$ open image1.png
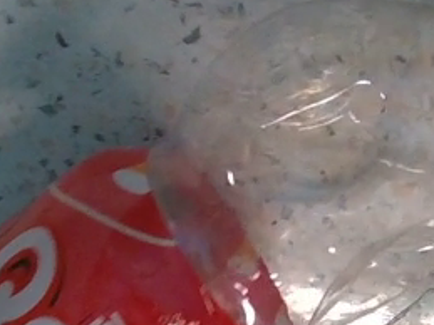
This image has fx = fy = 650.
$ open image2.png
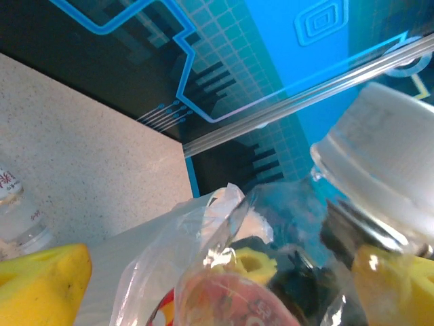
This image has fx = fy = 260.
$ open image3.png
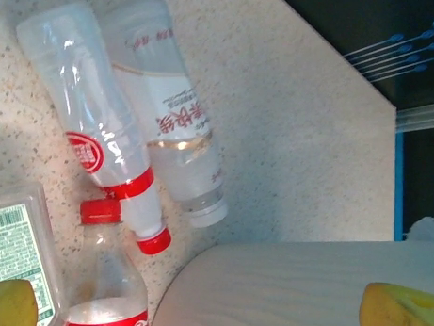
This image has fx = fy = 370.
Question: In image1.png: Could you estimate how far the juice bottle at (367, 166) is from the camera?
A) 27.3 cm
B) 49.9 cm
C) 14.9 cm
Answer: C

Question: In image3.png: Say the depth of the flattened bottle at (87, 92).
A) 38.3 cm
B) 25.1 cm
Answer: B

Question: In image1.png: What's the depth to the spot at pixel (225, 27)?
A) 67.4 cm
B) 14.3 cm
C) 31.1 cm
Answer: B

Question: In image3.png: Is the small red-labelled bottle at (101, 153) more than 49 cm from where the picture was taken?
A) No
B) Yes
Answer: A

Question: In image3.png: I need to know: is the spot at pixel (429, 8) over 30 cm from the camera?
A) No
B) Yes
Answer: B

